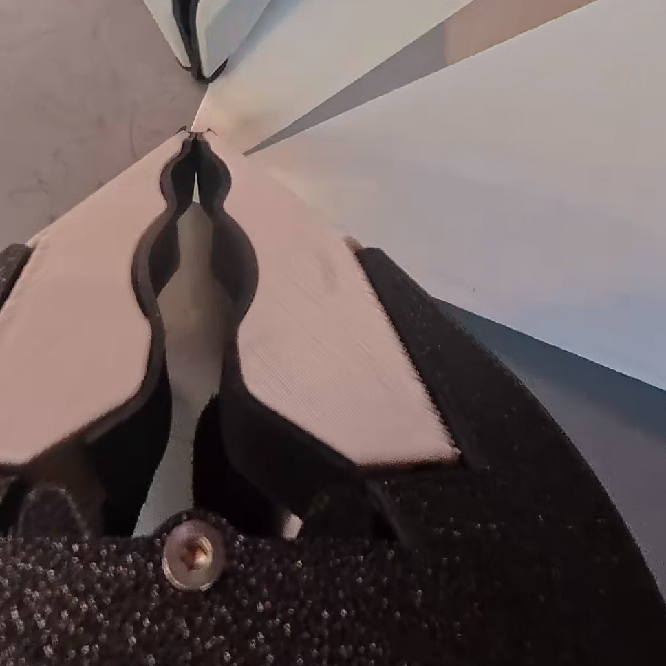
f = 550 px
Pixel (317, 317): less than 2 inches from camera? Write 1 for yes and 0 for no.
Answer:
0
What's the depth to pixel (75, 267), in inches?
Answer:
3.3
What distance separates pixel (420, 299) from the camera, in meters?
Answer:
0.094
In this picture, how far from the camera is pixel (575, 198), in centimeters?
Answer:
15.3
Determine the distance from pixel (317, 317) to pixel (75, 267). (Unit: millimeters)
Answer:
40
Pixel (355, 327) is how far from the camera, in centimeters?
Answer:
8.7
